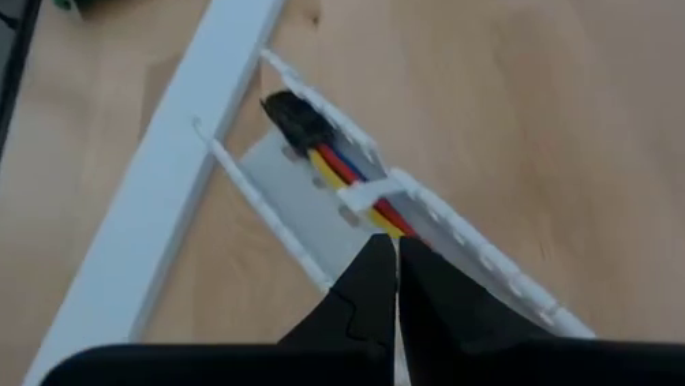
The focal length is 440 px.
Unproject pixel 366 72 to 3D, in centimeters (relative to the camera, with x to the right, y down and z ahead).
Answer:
(1.3, -6.6, 24.3)

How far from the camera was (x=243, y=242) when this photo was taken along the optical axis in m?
0.225

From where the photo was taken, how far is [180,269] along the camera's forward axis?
0.230 meters

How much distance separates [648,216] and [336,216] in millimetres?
131

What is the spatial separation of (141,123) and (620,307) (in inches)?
10.76

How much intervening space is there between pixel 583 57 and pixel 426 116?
3.10 inches

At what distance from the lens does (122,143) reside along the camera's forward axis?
27.9 cm

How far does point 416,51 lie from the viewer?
238 millimetres

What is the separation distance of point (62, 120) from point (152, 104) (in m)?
0.075

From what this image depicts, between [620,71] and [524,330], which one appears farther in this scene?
[620,71]

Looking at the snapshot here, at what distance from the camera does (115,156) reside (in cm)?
27.6

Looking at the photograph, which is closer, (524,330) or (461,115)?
(524,330)

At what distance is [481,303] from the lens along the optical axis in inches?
2.80

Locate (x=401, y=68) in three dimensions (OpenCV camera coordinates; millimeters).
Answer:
(32, -67, 237)

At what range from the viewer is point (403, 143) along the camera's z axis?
219mm

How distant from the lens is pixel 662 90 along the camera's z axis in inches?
7.50

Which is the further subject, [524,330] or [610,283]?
[610,283]

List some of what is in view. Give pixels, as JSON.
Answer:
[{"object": "cables", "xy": [341, 171]}]
